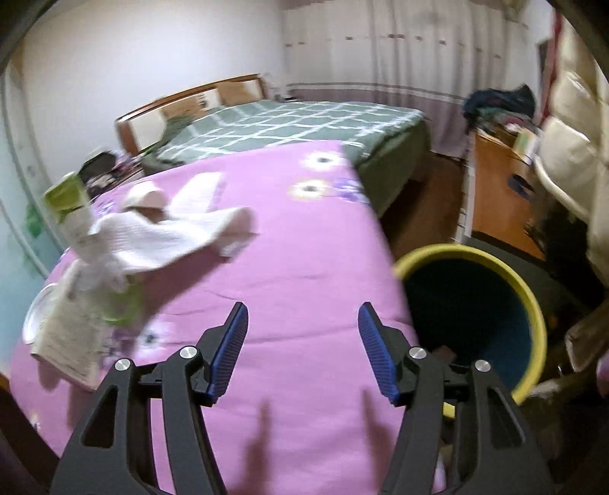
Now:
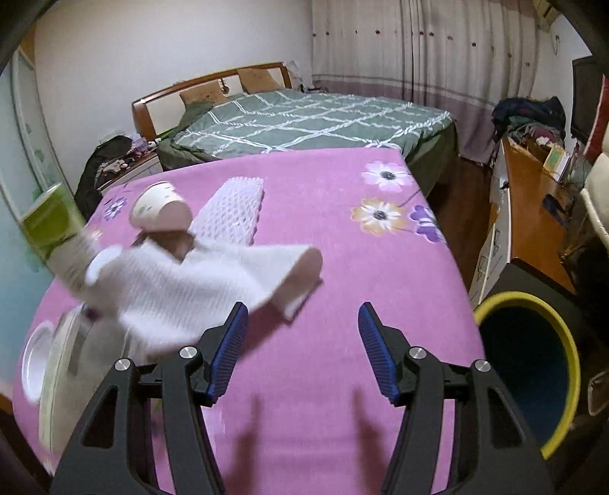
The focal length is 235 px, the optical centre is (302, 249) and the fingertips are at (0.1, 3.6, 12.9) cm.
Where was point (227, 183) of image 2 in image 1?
[195, 177]
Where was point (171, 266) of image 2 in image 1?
[147, 223]
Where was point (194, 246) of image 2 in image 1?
[166, 217]
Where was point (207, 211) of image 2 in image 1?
[178, 198]
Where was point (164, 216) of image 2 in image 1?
[145, 199]
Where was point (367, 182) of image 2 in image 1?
[306, 166]
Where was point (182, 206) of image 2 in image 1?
[160, 194]
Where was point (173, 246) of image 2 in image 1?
[151, 215]
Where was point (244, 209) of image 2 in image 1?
[205, 194]
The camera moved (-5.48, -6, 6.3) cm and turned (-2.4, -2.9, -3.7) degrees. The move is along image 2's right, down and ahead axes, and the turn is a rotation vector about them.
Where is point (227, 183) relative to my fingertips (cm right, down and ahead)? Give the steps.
Same point in image 1: (195, 177)
Lens distortion: too large to triangulate
Depth by eye ≈ 30.6 cm
Right of the camera ≈ -10.5 cm
Down from the camera ≈ -9.2 cm
From the fingertips = (right, down, depth) - fingertips = (-10.5, -9.2, 30.6) - (0.1, 3.6, 12.9) = (-10.6, -12.8, 17.7) cm
Would closing now pinch that exact spot? no
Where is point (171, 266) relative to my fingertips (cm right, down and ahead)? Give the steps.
Same point in image 1: (147, 223)
Lens distortion: too large to triangulate
Depth by eye ≈ 15.6 cm
Right of the camera ≈ -9.8 cm
Down from the camera ≈ 1.3 cm
From the fingertips = (right, down, depth) - fingertips = (-9.8, 1.3, 15.6) - (0.1, 3.6, 12.9) = (-9.9, -2.3, 2.7) cm
Would closing now pinch that exact spot? no
